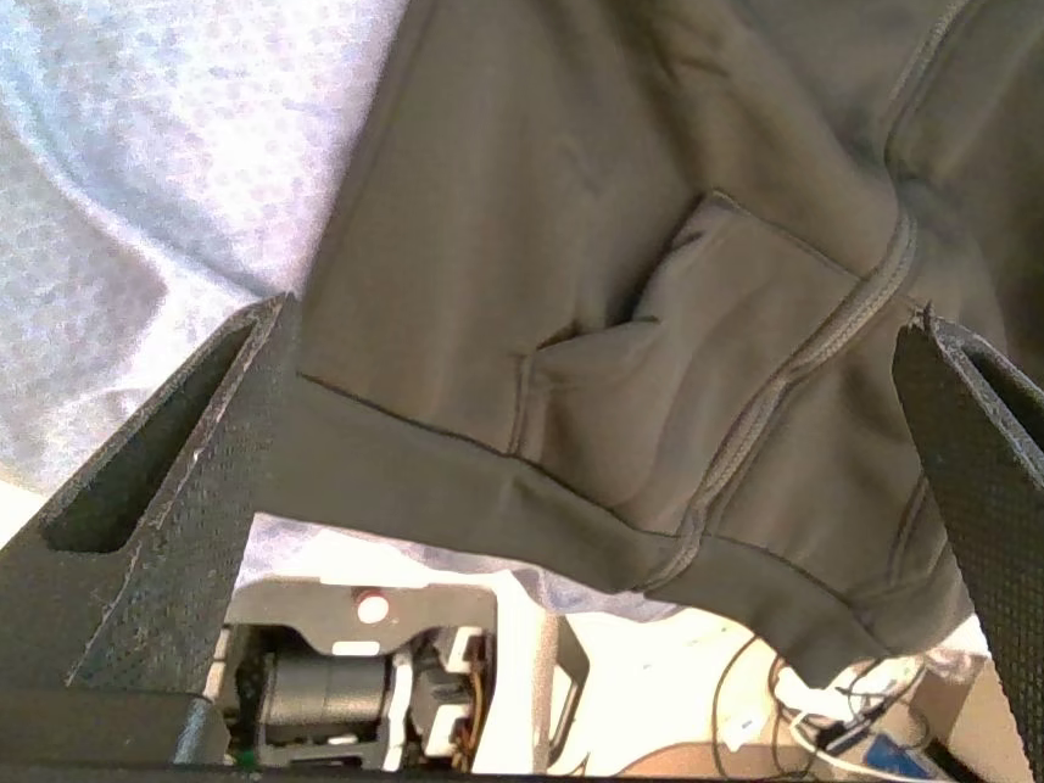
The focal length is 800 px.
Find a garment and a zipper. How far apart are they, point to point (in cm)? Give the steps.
Garment: pixel (733, 141), depth ~ 33.6 cm
Zipper: pixel (874, 291), depth ~ 36.4 cm
Offset in the image plane ~ 9.4 cm
Depth offset = 36.4 - 33.6 = 2.8 cm
Total distance = sqrt(offset in the image plane**2 + depth offset**2) = sqrt(9.4**2 + 2.8**2) = 9.8 cm
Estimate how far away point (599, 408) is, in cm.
34.4
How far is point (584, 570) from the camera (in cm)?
40.1
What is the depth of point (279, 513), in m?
0.316
